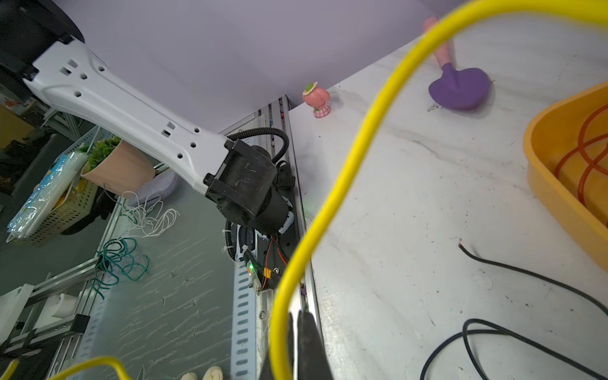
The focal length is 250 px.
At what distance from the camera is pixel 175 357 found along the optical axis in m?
0.372

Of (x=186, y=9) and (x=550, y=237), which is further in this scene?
(x=186, y=9)

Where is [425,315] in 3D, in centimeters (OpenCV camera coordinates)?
(12.2, 11.8, 26.5)

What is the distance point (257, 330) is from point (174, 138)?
25.2 centimetres

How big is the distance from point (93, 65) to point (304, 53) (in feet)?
1.235

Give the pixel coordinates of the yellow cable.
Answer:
[367,127]

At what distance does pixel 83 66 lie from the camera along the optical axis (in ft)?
0.837

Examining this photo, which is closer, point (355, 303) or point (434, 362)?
point (434, 362)

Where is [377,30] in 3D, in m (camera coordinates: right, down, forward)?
(0.147, -0.302, 0.508)

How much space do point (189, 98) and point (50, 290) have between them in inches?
22.52

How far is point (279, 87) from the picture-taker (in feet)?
1.890

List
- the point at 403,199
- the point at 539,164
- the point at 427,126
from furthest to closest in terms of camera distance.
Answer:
the point at 427,126 → the point at 403,199 → the point at 539,164

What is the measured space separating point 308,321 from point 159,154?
27.8cm

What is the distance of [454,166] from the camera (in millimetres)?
328

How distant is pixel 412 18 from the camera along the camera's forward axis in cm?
50.1

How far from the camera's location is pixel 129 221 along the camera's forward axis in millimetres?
626

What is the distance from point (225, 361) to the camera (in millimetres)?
336

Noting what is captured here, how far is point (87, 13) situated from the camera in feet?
1.368
